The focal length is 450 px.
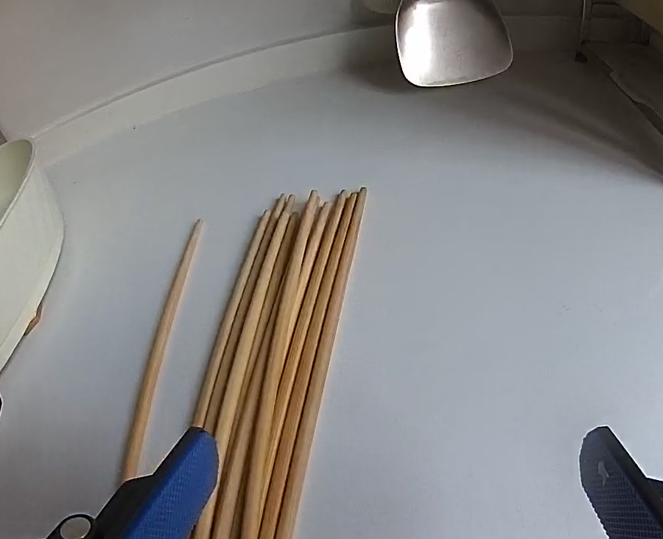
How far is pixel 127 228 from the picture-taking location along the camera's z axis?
33.0 cm

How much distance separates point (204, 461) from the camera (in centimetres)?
10.3

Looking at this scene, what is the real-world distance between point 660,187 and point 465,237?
14.6 cm

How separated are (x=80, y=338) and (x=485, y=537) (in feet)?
0.868

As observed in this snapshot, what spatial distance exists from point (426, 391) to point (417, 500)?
4.9 centimetres

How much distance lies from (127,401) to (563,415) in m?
0.222

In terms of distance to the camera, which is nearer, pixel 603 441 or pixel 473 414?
pixel 603 441

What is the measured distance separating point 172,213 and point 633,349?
12.27 inches

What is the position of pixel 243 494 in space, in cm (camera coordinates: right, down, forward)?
(-4.1, 9.5, 17.6)

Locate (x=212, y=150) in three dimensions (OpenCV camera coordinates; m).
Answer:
(-0.104, -0.103, 0.372)

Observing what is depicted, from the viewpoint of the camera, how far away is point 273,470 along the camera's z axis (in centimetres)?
18.1

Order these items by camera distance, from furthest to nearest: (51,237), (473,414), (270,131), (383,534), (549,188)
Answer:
1. (270,131)
2. (51,237)
3. (549,188)
4. (473,414)
5. (383,534)

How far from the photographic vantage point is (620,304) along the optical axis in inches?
7.68

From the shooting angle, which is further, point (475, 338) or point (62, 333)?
point (62, 333)

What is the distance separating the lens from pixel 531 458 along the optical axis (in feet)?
0.529

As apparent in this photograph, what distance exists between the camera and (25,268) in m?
0.270

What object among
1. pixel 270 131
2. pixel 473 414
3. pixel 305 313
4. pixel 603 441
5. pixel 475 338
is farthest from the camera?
pixel 270 131

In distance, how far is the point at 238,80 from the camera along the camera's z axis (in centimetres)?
43.1

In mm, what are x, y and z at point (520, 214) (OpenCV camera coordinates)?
(110, -34, 249)

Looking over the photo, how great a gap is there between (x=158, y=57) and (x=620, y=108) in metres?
0.441

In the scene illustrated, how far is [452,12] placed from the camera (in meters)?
0.310

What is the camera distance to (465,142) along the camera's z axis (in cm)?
30.4

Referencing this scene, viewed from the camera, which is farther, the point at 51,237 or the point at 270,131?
the point at 270,131
